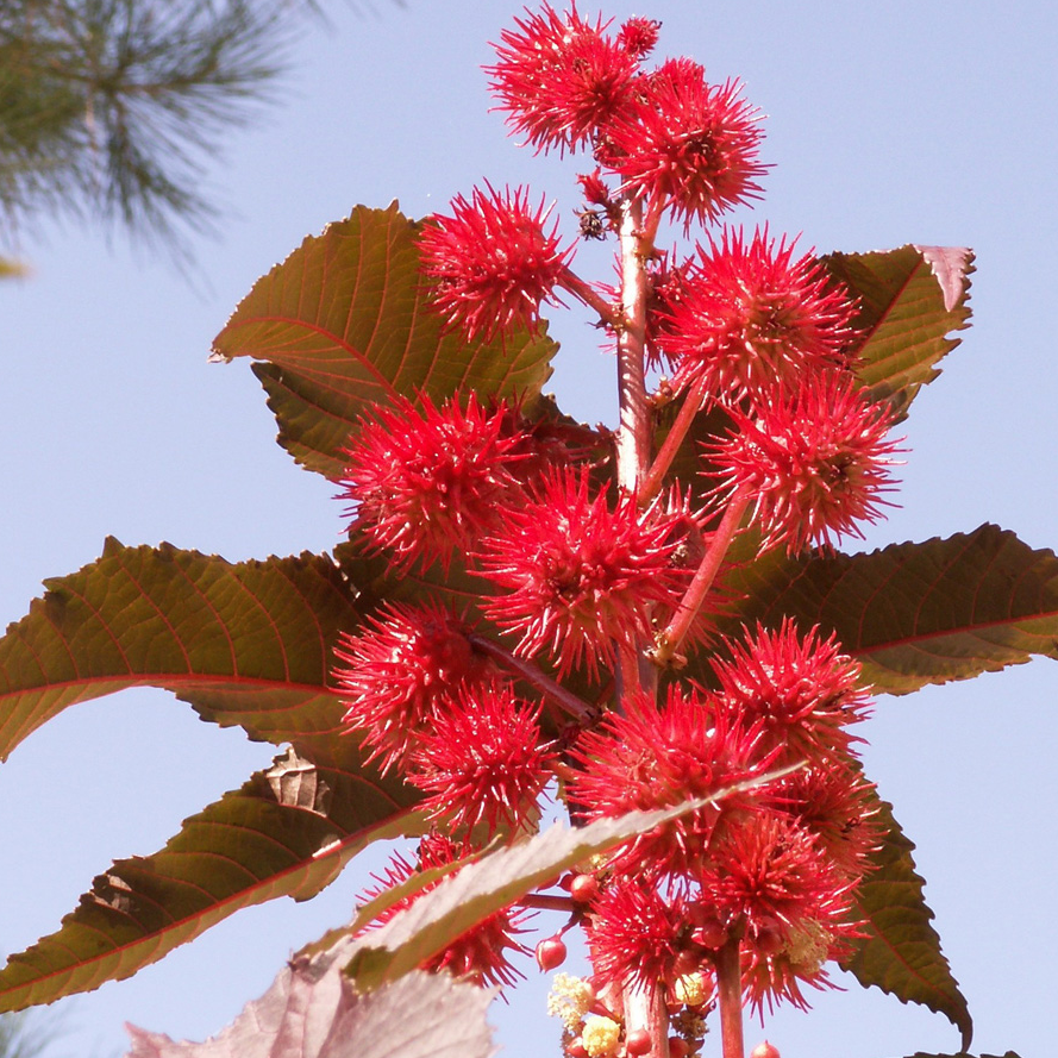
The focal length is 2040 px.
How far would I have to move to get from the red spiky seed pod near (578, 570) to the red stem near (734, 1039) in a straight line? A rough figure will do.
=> roughly 7 centimetres
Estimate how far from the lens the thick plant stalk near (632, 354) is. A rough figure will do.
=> roughly 36 centimetres
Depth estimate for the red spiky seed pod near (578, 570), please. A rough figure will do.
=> roughly 32 centimetres
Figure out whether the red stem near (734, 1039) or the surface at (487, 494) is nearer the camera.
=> the red stem near (734, 1039)
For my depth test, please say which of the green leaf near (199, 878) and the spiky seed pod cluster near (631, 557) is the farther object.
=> the green leaf
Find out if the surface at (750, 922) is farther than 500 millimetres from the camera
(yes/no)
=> no
